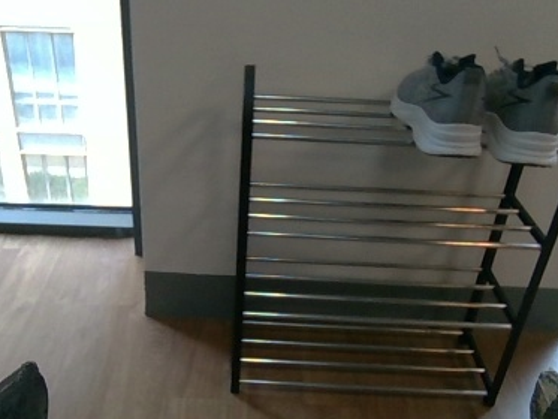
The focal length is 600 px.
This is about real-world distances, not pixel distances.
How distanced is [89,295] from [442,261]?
0.729 meters

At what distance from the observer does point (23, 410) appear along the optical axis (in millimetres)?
85

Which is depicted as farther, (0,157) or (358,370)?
(0,157)

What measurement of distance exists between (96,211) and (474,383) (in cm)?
103.9

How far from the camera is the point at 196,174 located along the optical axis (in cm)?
105.9

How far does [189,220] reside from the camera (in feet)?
3.594

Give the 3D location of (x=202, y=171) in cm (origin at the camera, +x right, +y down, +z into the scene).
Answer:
(-13.6, -6.6, 105.6)

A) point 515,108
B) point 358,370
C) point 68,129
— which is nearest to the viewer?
point 515,108

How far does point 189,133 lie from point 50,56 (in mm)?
716

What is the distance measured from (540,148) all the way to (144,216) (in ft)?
2.156

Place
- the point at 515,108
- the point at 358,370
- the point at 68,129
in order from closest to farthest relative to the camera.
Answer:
the point at 515,108
the point at 358,370
the point at 68,129

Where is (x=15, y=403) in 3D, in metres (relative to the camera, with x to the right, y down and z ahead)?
(-0.039, 0.029, 0.083)

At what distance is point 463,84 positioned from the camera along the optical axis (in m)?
0.791

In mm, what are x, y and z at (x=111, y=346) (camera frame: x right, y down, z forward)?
(-317, 258, 1089)

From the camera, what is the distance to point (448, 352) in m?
1.112

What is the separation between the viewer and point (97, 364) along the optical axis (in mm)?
1040

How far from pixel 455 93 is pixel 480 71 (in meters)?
0.044

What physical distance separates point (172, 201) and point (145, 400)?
354 millimetres

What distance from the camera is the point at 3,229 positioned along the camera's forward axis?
4.851 feet

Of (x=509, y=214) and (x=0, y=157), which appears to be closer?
(x=509, y=214)

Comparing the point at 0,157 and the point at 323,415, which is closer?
the point at 323,415

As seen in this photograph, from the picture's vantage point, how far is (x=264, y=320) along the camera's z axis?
1186 millimetres

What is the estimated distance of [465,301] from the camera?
1257 millimetres
